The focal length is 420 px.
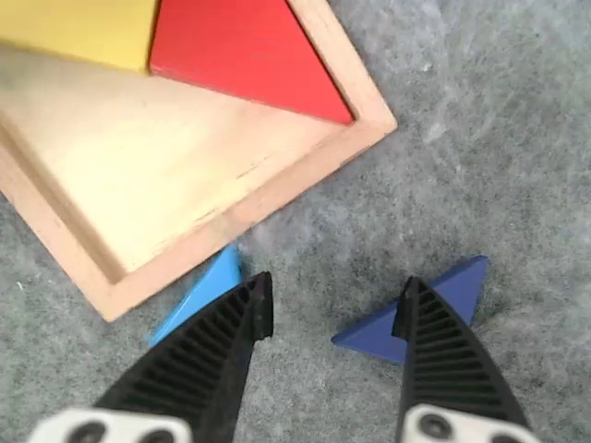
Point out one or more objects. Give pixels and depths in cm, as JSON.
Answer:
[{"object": "dark blue triangle", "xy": [462, 288], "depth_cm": 15.8}]

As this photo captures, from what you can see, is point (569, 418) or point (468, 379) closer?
point (468, 379)

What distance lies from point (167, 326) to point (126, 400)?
70 mm

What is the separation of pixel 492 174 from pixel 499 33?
0.170ft

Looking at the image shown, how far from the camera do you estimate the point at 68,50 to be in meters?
0.133

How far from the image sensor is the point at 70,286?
5.86 inches

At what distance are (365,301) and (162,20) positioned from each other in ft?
0.399

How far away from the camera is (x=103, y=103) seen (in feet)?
0.468

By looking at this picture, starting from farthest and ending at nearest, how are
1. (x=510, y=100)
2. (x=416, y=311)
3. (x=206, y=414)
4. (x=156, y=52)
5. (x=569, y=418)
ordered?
(x=569, y=418) > (x=510, y=100) > (x=156, y=52) > (x=416, y=311) > (x=206, y=414)

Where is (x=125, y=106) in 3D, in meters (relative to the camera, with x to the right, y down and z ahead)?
(-0.062, -0.040, 0.143)

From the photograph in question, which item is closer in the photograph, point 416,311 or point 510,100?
point 416,311

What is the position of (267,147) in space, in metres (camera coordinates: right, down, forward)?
(-0.013, -0.027, 0.149)

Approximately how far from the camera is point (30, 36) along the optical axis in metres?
0.131

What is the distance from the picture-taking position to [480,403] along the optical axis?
8.2 centimetres

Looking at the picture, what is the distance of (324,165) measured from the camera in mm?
149

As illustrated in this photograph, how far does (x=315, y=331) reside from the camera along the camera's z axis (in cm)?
16.1

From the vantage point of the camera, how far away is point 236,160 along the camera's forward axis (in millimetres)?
149
